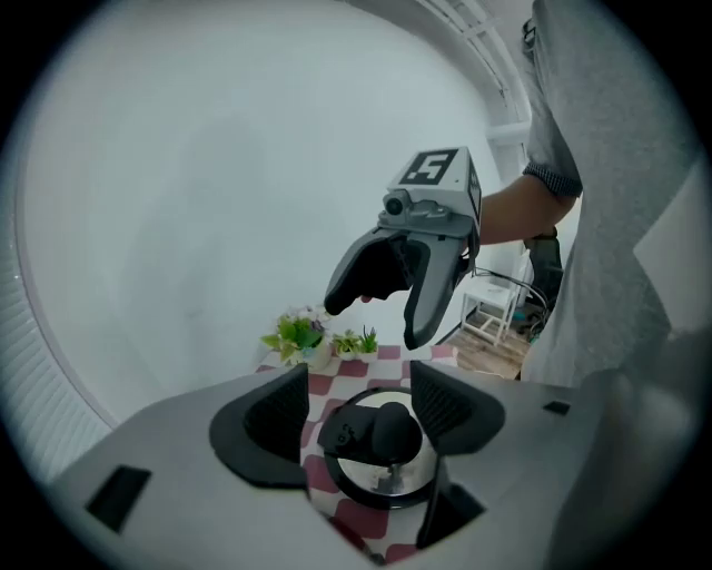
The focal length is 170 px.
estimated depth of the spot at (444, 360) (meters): 0.41
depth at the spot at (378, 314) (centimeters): 83
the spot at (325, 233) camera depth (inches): 23
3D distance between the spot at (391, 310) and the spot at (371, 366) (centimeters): 47
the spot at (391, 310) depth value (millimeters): 875
